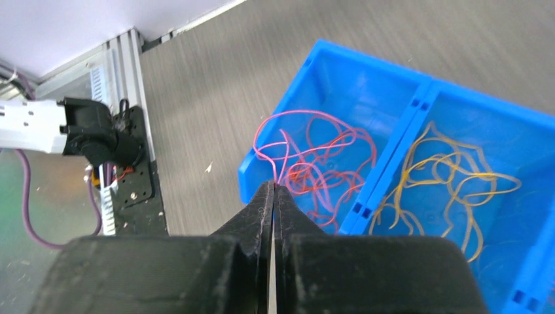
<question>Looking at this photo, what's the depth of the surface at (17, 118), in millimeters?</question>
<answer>363</answer>
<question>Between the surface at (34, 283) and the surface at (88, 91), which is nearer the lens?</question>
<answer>surface at (34, 283)</answer>
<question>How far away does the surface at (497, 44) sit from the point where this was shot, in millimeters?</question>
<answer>418</answer>
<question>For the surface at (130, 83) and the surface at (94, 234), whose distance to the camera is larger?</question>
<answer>surface at (130, 83)</answer>
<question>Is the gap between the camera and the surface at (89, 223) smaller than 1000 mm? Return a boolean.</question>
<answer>true</answer>
